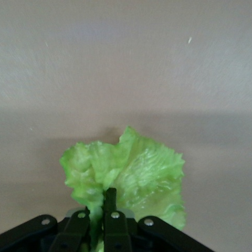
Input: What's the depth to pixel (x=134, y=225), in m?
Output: 0.11 m
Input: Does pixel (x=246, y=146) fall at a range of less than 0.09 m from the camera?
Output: No
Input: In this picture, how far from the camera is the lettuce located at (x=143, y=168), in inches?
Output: 6 in
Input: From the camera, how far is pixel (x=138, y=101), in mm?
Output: 175 mm
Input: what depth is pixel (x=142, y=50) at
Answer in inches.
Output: 7 in
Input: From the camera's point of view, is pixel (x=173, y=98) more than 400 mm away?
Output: No
